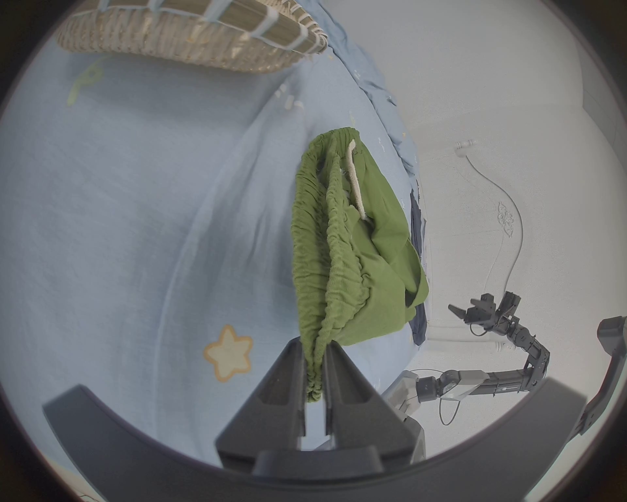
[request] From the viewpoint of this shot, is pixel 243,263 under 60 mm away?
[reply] No.
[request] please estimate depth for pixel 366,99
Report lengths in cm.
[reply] 46.2 cm.
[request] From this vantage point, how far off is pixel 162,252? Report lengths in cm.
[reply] 7.3 cm.
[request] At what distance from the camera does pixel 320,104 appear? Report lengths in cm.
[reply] 21.2 cm.
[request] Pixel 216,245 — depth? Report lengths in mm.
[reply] 99 mm.
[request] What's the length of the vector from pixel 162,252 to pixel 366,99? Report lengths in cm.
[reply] 72.0 cm.
